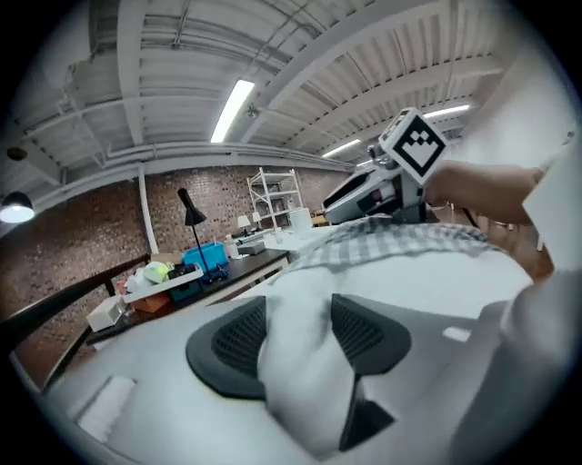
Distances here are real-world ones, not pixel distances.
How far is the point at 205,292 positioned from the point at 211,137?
2.095 metres

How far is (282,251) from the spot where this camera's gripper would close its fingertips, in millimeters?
798

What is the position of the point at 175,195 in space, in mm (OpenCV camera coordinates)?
(-2200, -609, 2004)

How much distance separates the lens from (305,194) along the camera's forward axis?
4.195m

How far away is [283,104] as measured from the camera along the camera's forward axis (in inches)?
78.90

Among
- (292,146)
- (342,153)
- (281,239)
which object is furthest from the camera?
(342,153)

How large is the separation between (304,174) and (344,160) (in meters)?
1.917

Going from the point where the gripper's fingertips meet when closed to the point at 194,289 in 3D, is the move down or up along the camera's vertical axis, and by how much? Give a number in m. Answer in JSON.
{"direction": "down", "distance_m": 0.218}

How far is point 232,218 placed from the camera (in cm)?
273.8

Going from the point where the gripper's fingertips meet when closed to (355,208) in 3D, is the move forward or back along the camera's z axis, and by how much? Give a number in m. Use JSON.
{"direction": "forward", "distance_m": 0.077}

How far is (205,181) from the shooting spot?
2.389 meters

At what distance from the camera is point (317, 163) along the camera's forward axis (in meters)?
4.698

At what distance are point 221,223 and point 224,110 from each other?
6.551 feet

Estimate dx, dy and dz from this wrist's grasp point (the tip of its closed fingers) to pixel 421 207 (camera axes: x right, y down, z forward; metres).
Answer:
(0.166, -0.083, 0.039)

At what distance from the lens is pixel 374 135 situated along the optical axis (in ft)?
10.588

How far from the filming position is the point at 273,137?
3061mm

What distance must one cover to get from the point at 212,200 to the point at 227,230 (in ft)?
2.249

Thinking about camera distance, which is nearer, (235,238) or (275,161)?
(235,238)

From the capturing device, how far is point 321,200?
186.17 inches

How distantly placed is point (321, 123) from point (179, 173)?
3.202m

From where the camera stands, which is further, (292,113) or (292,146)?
(292,146)

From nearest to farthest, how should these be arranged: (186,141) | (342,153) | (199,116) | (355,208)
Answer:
(355,208) < (199,116) < (186,141) < (342,153)

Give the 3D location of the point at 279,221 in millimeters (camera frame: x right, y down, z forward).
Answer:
(-412, -205, 3567)

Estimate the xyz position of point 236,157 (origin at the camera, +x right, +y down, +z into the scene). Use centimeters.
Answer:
(-135.3, -165.7, 283.1)

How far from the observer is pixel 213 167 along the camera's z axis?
2.504 metres

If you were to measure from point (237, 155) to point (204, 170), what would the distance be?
2.845 feet

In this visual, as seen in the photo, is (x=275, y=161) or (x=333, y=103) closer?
(x=333, y=103)
